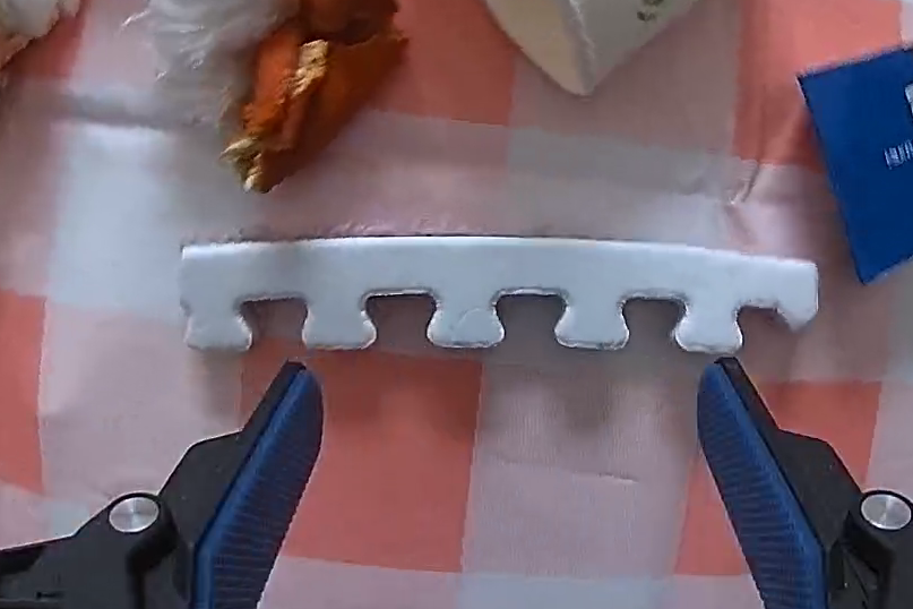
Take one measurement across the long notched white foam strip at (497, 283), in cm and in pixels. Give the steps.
Physical span ≈ 2.4 cm
Endpoints: (497, 343), (498, 237)
Apparent span = sqrt((498 - 497)^2 + (343 - 237)^2) = 106 px
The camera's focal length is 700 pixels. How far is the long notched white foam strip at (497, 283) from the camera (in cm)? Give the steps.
Distance from the camera = focal length * physical span / apparent span = 700 * 2.4 / 106 = 15.8 cm
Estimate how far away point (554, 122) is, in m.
0.165
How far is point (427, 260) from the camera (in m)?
0.153
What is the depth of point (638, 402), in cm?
16.4
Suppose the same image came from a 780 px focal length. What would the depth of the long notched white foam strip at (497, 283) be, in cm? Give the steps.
Distance from the camera = focal length * physical span / apparent span = 780 * 2.4 / 106 = 17.7 cm
